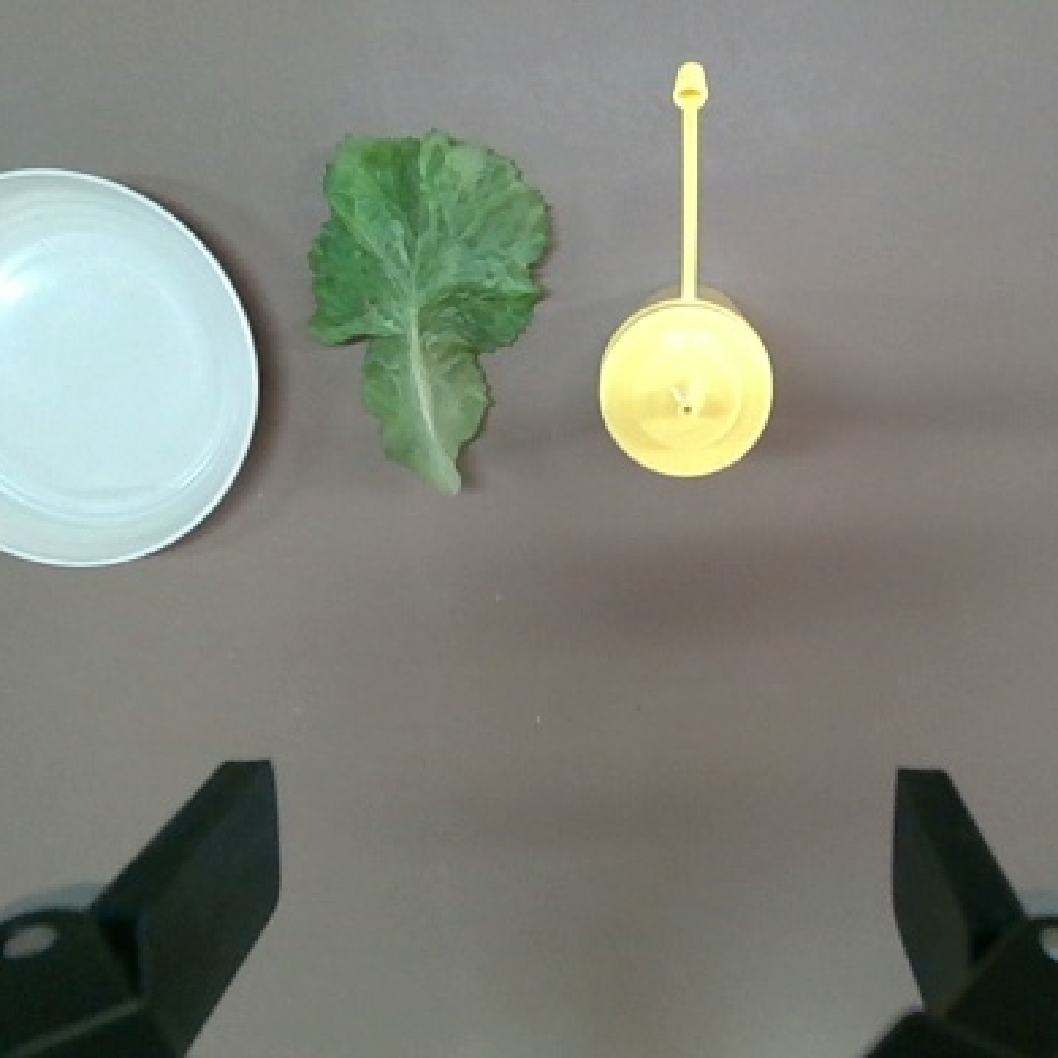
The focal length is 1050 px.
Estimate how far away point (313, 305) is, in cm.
53.2
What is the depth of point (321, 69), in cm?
51.4
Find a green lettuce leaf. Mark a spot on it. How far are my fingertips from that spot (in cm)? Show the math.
Where the fingertips would meet: at (596, 793), depth ≈ 16.4 cm
Green lettuce leaf: at (432, 242), depth ≈ 51.0 cm
Forward = object depth − fingertip depth = 51.0 − 16.4 = 34.6 cm
Right of the fingertips ≈ -10.2 cm
Down from the fingertips ≈ -14.2 cm
Distance = √(forward² + right² + down²) = √(34.6² + (-10.2)² + (-14.2)²) = 38.8 cm
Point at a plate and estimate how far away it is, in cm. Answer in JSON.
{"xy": [58, 351], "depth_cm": 53.3}
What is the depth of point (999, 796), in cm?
56.6
